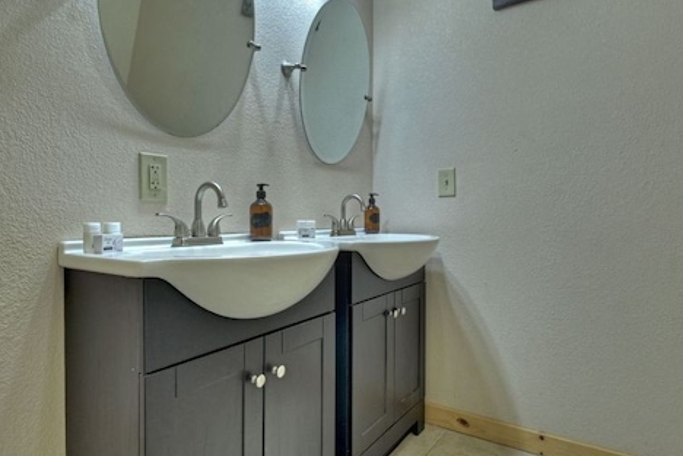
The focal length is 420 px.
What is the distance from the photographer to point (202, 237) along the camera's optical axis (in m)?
1.12

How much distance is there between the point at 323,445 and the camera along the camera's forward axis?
1.12m

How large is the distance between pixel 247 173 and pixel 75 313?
0.63 metres

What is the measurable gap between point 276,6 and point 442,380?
1.56 metres

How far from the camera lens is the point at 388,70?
6.06 ft

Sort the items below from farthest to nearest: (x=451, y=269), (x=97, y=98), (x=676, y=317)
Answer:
(x=451, y=269) > (x=676, y=317) > (x=97, y=98)

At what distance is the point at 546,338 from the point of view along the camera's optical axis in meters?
1.49

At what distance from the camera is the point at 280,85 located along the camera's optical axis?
1452 millimetres

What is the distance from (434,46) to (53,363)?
165 cm

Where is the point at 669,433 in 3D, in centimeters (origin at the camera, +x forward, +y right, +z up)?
(130, 103, -65)

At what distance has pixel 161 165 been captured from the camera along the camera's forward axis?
1.08 m

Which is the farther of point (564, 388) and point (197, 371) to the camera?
point (564, 388)

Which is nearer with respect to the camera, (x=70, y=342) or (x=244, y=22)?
(x=70, y=342)

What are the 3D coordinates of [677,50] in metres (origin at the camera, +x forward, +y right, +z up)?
(1.25, 1.04, 0.55)

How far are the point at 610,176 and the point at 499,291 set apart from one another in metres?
0.55

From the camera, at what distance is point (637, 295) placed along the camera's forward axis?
52.6 inches

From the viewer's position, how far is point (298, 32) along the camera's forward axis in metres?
1.52

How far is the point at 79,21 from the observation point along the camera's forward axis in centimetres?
93

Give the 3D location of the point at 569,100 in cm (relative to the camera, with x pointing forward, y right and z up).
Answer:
(142, 79, 44)

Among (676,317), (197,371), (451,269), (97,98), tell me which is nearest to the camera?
(197,371)

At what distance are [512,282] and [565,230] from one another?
0.87 feet

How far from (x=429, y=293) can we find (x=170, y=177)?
1.11 metres
